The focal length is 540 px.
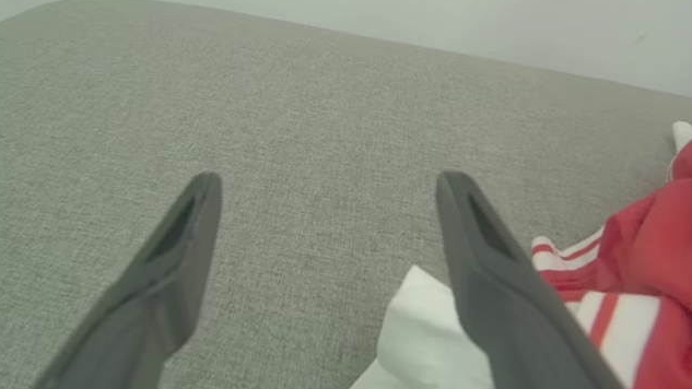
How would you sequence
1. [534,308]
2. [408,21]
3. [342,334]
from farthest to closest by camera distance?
[408,21] > [342,334] > [534,308]

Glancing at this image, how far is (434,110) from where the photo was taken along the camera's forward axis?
1.131 feet

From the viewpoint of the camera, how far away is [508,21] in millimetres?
602

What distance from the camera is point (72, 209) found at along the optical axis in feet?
0.776

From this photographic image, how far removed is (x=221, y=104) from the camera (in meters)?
0.318

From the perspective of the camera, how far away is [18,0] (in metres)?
0.640

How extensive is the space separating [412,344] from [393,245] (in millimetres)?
99

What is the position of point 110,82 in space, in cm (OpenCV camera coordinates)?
(-15.0, -7.2, 32.7)

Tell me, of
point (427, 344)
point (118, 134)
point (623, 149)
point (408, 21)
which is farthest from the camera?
point (408, 21)

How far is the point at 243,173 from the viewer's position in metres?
0.270

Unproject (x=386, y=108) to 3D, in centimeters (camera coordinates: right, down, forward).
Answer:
(2.6, -5.5, 33.9)

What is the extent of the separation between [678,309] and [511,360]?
0.310 ft

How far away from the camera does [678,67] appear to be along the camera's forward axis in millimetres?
613

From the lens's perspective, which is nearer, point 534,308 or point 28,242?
point 534,308

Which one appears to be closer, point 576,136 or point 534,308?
point 534,308

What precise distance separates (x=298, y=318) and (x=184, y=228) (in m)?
0.126

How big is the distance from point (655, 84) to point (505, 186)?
0.456 m

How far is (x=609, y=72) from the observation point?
2.051ft

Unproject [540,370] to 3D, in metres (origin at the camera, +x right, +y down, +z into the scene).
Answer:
(0.026, 0.023, 0.071)

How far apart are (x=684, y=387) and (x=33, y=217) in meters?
0.246

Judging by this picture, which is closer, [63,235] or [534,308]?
[534,308]

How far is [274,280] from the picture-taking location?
0.730 feet

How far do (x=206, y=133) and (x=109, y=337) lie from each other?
231mm
